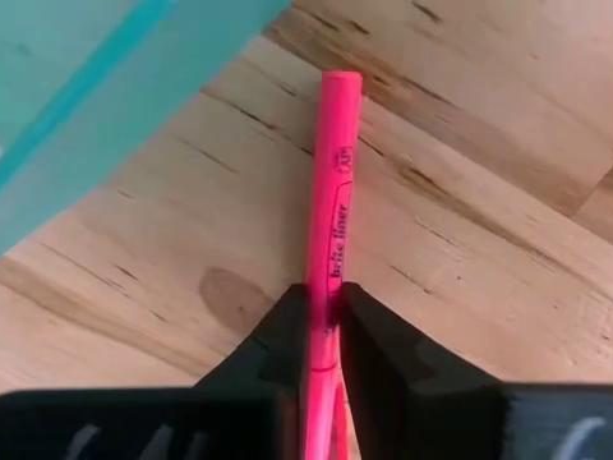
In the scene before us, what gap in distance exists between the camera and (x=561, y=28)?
95mm

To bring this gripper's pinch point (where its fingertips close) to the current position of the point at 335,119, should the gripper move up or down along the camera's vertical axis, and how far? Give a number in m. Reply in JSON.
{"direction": "up", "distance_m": 0.044}

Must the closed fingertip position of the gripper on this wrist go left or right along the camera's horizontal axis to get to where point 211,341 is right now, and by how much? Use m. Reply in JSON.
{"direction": "left", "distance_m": 0.035}

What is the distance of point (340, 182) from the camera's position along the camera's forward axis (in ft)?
0.323

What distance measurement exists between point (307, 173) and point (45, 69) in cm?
7.1

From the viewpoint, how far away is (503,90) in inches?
3.91

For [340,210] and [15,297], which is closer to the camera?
[340,210]

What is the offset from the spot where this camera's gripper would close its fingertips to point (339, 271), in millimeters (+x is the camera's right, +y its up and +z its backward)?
(2, 8, 5)

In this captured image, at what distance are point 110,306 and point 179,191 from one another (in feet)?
0.143

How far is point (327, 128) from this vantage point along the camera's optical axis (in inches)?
3.76

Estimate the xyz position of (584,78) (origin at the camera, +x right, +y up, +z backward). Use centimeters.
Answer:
(6.5, 3.5, -9.8)

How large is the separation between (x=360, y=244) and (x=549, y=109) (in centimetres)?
5.6

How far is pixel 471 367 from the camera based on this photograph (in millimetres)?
65

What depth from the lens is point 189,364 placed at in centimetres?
12.8

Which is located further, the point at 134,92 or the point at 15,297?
the point at 15,297

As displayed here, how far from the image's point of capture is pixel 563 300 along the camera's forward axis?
0.384 feet

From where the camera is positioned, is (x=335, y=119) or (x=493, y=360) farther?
(x=493, y=360)

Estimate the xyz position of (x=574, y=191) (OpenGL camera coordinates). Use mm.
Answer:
(68, 10, -107)

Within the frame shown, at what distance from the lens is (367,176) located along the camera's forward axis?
10.7 cm

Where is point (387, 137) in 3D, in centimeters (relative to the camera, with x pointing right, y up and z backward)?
(2.0, 2.3, -10.4)

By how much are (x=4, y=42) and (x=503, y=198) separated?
13.2 centimetres

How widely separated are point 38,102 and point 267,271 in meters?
0.074

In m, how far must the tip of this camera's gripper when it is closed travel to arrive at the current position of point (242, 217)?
0.032

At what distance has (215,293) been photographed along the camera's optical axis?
4.69 inches

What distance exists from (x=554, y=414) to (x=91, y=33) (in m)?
0.114
